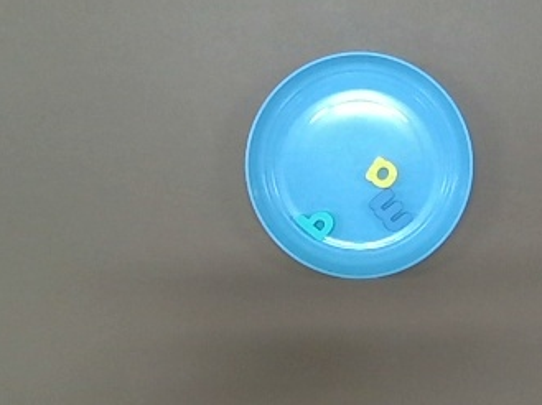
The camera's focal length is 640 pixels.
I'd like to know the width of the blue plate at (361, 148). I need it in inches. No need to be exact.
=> Roughly 8 inches.
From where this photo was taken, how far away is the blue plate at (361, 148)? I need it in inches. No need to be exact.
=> Roughly 22 inches from the viewpoint.
